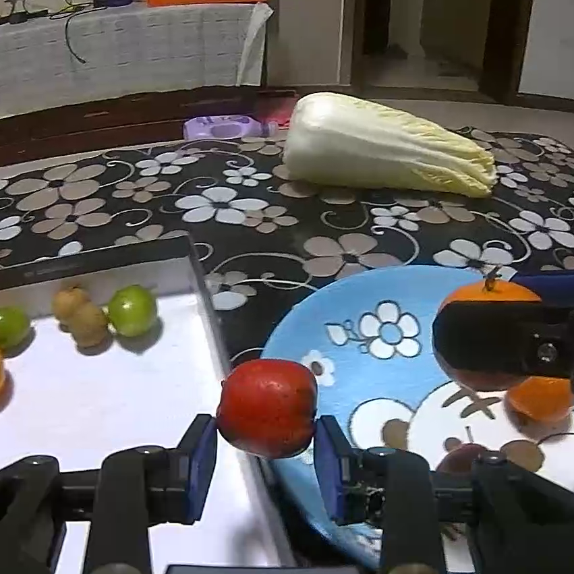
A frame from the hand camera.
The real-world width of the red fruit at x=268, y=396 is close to 0.029 m.
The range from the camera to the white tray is 0.258 m.
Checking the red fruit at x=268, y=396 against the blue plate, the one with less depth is the red fruit.
